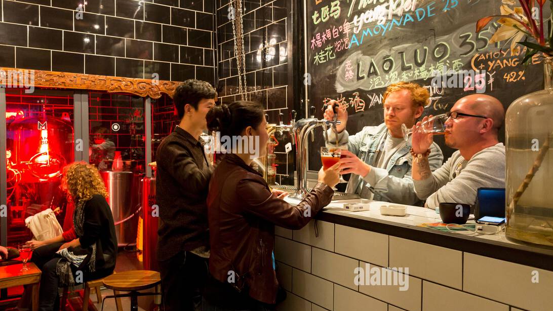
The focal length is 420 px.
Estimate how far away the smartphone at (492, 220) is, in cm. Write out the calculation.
Edges: (478, 219), (505, 222)
True size parallel to the image plane ≈ 8.0 cm
Size in the image = √((505 − 478)² + (222 − 219)²) = 27 px
Distance from the camera = focal length × true size ÷ size in the image = 420 × 8.0 ÷ 27 = 124.4 cm
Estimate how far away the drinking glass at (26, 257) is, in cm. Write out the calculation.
Edges: (24, 244), (25, 270)
True size parallel to the image plane ≈ 20.4 cm
Size in the image = √((25 − 24)² + (270 − 244)²) = 26 px
Distance from the camera = focal length × true size ÷ size in the image = 420 × 20.4 ÷ 26 = 329.5 cm
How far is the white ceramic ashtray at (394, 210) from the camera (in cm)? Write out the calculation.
Edges: (379, 209), (406, 211)
True size parallel to the image plane ≈ 9.5 cm
Size in the image = √((406 − 379)² + (211 − 209)²) = 27 px
Distance from the camera = focal length × true size ÷ size in the image = 420 × 9.5 ÷ 27 = 147.8 cm
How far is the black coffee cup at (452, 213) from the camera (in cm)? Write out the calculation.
Edges: (439, 213), (470, 213)
True size parallel to the image plane ≈ 9.6 cm
Size in the image = 470 − 439 = 31 px
Distance from the camera = focal length × true size ÷ size in the image = 420 × 9.6 ÷ 31 = 130.1 cm
